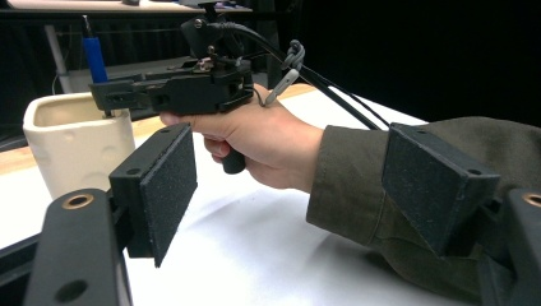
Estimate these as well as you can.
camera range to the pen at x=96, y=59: 24.3 centimeters
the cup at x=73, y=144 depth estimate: 24.5 centimeters
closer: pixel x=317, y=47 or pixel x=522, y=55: pixel x=522, y=55
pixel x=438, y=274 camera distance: 21.4 centimeters
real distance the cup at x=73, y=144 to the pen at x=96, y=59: 7.9 centimeters
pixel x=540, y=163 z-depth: 18.0 centimeters
